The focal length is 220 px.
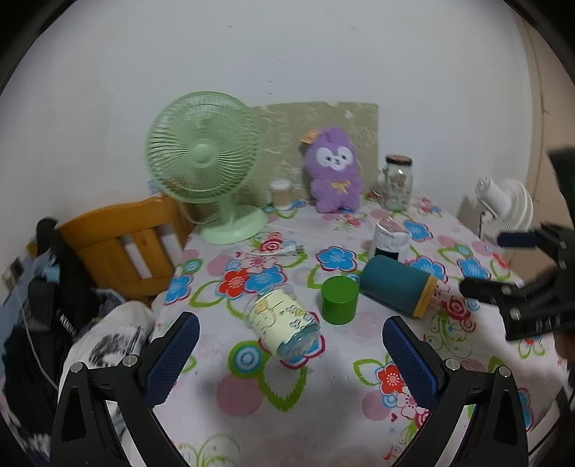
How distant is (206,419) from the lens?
18.5 cm

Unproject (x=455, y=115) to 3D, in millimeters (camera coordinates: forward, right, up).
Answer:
(510, 598, 486)

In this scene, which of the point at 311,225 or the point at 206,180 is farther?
the point at 311,225

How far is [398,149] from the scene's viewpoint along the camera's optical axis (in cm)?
58.0

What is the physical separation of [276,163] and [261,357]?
0.488 m

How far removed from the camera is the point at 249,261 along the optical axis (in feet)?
1.391

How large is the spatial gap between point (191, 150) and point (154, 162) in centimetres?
8.4

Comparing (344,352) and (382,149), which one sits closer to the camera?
(344,352)

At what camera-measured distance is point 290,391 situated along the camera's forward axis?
21.6cm

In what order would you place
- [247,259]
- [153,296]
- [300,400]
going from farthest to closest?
[153,296] > [247,259] > [300,400]

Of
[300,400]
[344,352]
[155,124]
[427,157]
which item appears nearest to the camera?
[300,400]

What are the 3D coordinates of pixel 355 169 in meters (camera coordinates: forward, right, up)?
(0.524, 0.170, 0.209)

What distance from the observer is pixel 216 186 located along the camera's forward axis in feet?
1.255

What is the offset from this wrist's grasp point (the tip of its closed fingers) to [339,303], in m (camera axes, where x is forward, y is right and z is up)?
(0.132, 0.061, -0.031)

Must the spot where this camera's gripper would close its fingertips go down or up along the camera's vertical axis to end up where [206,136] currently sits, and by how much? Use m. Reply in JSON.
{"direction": "up", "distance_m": 0.227}

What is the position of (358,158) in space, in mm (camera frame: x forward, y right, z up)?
(586, 203, 269)

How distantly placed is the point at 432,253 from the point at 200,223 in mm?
538

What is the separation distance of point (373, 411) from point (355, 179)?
500 mm

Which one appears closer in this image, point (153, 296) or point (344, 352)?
point (344, 352)

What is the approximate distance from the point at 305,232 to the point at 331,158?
0.198 meters

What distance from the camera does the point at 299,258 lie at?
0.416 meters

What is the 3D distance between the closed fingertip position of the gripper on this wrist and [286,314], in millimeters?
109

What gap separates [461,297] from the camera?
27.9 cm

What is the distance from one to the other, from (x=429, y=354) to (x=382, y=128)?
658 mm

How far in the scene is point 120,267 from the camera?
0.633 meters

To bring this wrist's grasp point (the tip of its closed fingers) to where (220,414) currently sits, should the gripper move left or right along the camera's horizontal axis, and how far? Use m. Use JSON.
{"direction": "left", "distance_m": 0.078}

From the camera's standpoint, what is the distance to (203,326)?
0.303m
